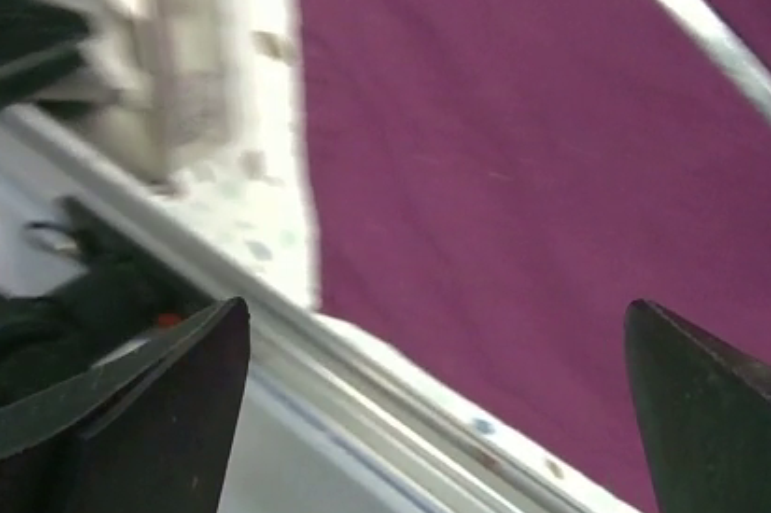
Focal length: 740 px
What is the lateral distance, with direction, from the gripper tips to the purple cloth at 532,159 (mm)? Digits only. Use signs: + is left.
-34
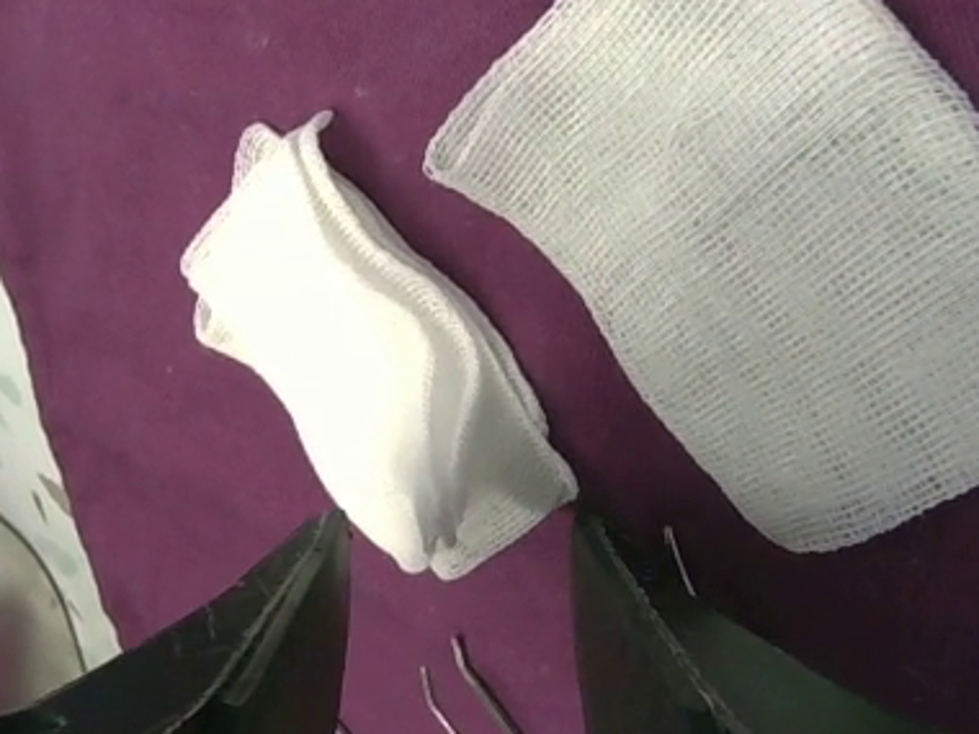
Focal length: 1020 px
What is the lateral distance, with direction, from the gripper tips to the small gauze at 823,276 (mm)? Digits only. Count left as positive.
-38
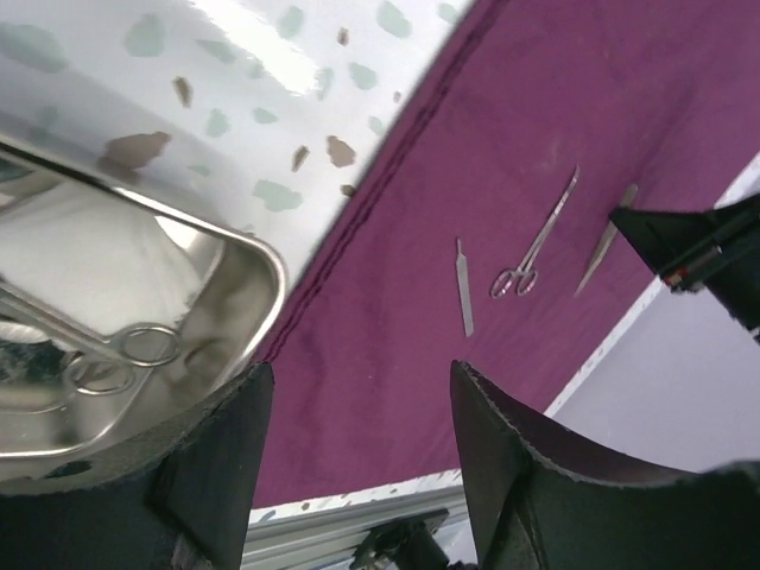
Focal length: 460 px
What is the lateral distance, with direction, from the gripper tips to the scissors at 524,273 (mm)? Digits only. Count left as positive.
-131
